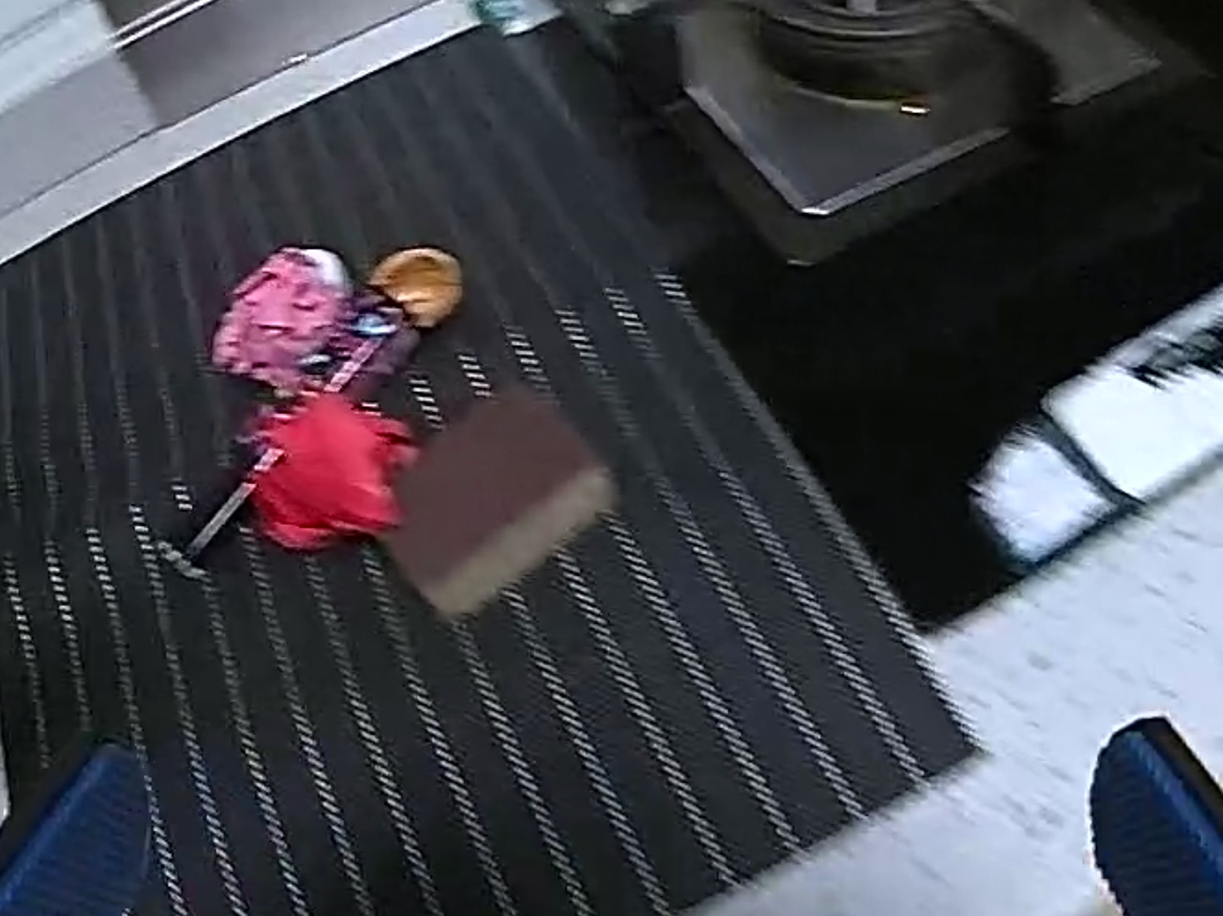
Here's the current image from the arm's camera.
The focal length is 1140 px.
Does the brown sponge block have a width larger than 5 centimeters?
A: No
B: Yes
B
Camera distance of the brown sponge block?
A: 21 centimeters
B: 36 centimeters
B
